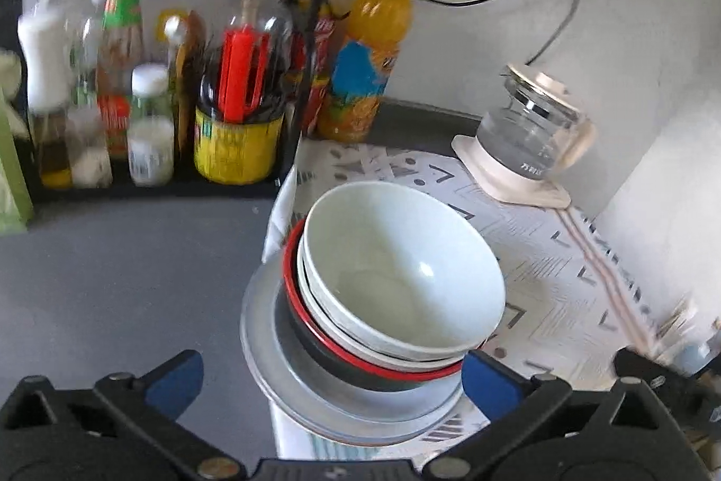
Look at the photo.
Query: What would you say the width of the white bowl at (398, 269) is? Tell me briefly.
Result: roughly 0.153 m
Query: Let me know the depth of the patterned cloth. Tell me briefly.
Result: Maybe 0.500 m.
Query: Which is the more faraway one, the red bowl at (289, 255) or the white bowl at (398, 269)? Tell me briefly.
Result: The white bowl is more distant.
